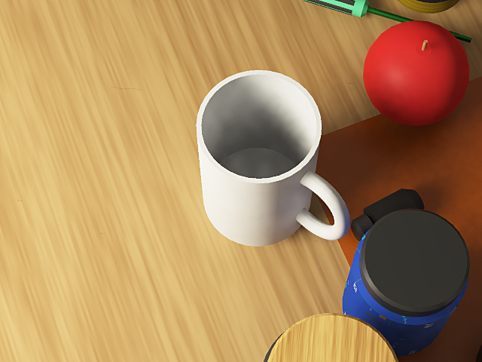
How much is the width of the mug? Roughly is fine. Around 0.07 m across.
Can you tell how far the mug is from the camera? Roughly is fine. 0.76 m from the camera.
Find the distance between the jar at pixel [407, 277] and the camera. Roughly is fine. Estimated at 0.62 m.
